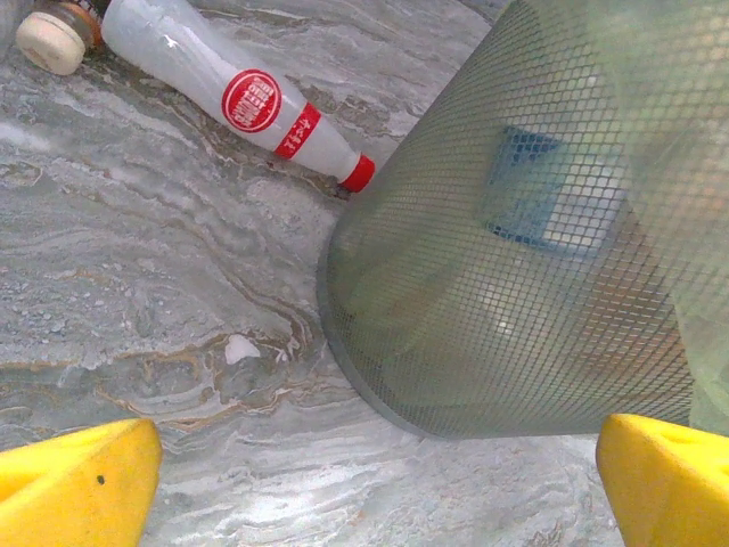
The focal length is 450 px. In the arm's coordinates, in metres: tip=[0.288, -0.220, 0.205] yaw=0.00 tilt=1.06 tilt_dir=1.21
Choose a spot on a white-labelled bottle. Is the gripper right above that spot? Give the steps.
White-labelled bottle: pixel (163, 37)
Where the gripper would land: (189, 490)
Error right in the picture ~ -0.077 m
Error up in the picture ~ 0.258 m
Picture right, in the arm's axes = (cos(yaw), sin(yaw)) = (cos(0.00), sin(0.00)) = (1.000, 0.000)
Picture up, in the arm's axes = (-sin(yaw), cos(yaw)) = (0.000, 1.000)
Move = error right * picture right + error up * picture up = -0.077 * (1.000, 0.000) + 0.258 * (0.000, 1.000) = (-0.077, 0.258) m
Goal = tip + move = (0.288, -0.220) + (-0.077, 0.258) = (0.211, 0.038) m
Distance to move = sqrt((-0.077)**2 + 0.258**2) = 0.269 m
Lined up (within 0.02 m)? 0.269 >= 0.02, so no
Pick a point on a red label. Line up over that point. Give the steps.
Red label: pixel (252, 97)
Where the gripper would land: (189, 490)
Error right in the picture ~ -0.015 m, after correcting for the viewing angle (in raw pixels, the point is right of the landing spot)
Error up in the picture ~ 0.239 m
Picture right, in the arm's axes = (cos(yaw), sin(yaw)) = (cos(0.00), sin(0.00)) = (1.000, 0.000)
Picture up, in the arm's axes = (-sin(yaw), cos(yaw)) = (0.000, 1.000)
Move = error right * picture right + error up * picture up = -0.015 * (1.000, 0.000) + 0.239 * (0.000, 1.000) = (-0.015, 0.239) m
Goal = tip + move = (0.288, -0.220) + (-0.015, 0.239) = (0.273, 0.019) m
Distance to move = sqrt((-0.015)**2 + 0.239**2) = 0.239 m
Lined up already (within 0.02 m)? 0.239 >= 0.02, so no
